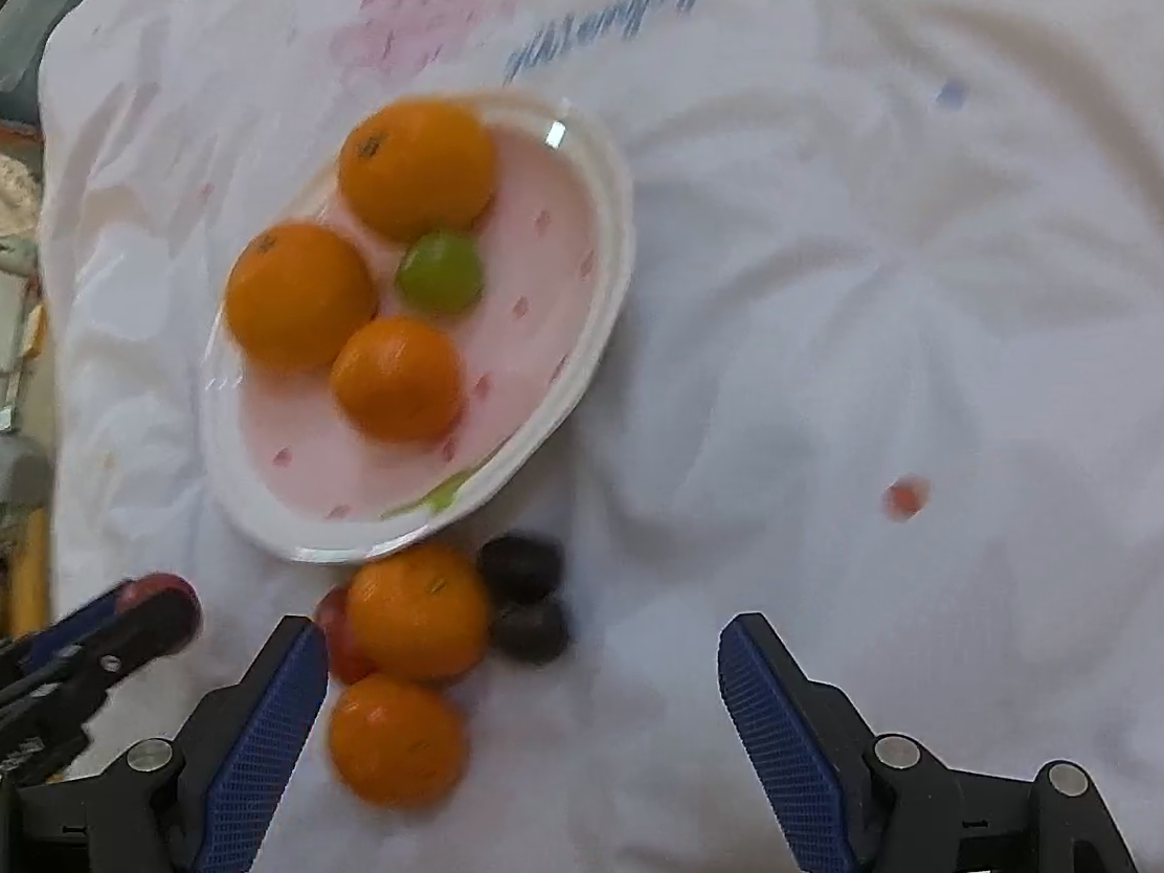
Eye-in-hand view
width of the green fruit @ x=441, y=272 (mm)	31
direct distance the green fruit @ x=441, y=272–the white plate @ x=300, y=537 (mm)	104
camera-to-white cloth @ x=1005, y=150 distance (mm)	138
